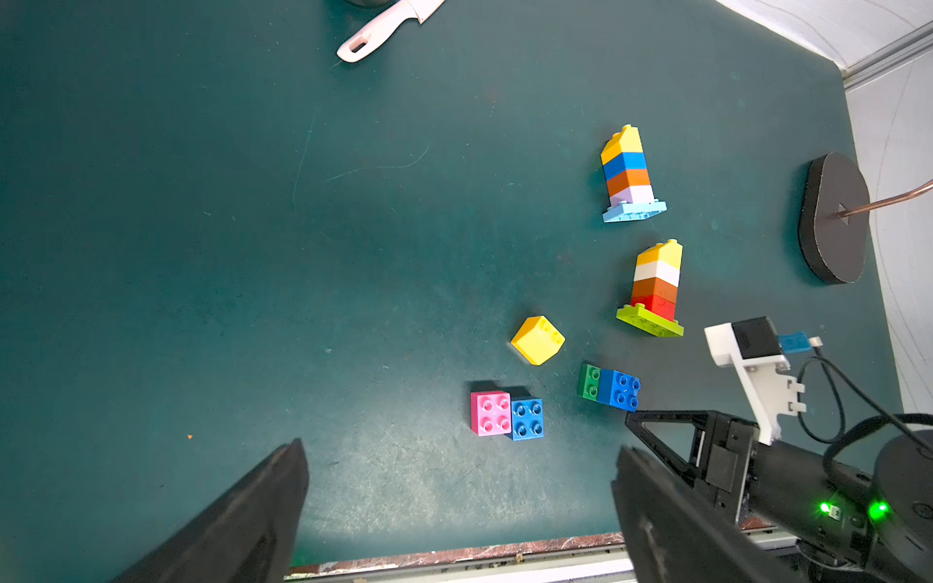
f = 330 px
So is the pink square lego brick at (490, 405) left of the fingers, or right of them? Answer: I'd say right.
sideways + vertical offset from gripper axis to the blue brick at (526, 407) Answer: To center the blue brick at (526, 407) on the tool axis, the gripper moves 5.8 cm to the right and 14.0 cm down.
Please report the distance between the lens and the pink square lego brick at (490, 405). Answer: 28.5 cm from the camera.
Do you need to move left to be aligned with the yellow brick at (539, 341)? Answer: no
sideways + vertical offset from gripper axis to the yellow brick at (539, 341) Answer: To line the gripper up with the yellow brick at (539, 341) in its own frame, it should move 7.1 cm to the right and 9.1 cm down.
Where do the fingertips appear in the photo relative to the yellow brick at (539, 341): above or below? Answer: The fingertips appear below the yellow brick at (539, 341) in the photo.
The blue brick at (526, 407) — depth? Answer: Looks like 29.7 cm.
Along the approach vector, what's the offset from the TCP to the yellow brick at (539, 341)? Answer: The yellow brick at (539, 341): 18.3 cm.
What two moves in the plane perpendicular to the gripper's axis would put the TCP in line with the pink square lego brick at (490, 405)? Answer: Shift 2.5 cm to the right and 13.0 cm down.
